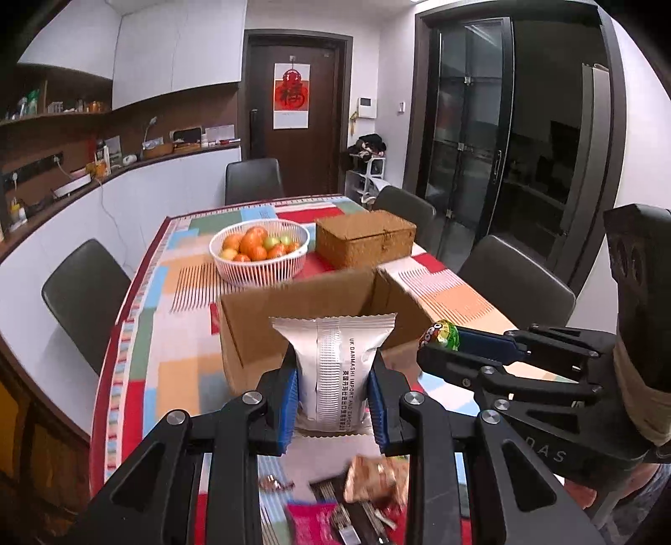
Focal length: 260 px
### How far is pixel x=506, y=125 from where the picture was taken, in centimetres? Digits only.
101.0

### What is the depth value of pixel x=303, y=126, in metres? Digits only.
2.099

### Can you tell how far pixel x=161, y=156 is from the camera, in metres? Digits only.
1.441

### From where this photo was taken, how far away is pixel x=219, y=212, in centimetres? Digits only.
101.4

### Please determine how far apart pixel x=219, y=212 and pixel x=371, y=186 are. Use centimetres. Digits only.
150.1

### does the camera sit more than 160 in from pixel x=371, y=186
no

